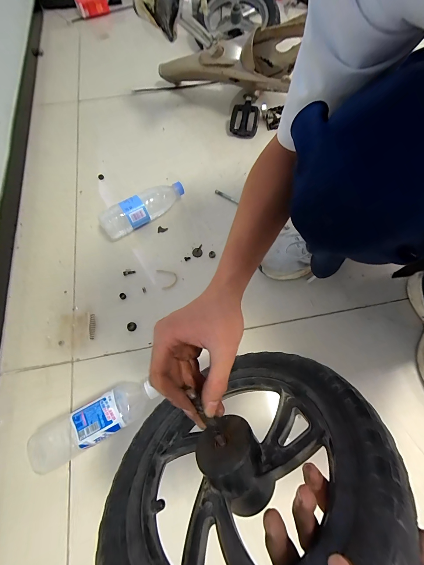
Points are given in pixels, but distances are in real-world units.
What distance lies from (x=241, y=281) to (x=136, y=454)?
0.223 metres

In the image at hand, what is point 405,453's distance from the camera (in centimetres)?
43.6

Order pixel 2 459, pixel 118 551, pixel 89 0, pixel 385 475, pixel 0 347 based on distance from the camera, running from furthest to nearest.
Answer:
1. pixel 89 0
2. pixel 0 347
3. pixel 2 459
4. pixel 118 551
5. pixel 385 475

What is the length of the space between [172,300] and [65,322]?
220 millimetres

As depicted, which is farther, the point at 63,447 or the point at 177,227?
the point at 177,227

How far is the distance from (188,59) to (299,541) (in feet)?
3.155

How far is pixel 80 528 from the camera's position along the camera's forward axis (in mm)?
386

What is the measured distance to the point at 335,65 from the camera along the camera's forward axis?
0.675ft

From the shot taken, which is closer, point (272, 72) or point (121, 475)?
point (121, 475)

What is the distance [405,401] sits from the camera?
0.468 meters

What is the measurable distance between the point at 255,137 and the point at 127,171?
38.2cm

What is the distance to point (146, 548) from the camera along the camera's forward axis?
0.644 ft

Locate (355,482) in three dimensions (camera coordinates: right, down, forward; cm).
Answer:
(9.8, 13.7, 17.1)

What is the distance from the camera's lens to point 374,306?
532 mm

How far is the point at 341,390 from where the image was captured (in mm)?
231

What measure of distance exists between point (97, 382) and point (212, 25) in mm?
1167

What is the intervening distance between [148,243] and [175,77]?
53.7 cm

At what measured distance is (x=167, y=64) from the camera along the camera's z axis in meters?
0.694

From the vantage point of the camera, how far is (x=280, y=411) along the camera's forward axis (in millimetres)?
263

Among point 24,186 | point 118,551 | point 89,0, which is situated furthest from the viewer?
point 89,0

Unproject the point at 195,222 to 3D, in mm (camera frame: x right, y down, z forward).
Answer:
(-39, -147, 608)

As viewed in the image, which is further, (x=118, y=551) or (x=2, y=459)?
(x=2, y=459)

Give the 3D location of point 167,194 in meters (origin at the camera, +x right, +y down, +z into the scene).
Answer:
(-0.107, -0.211, 0.598)
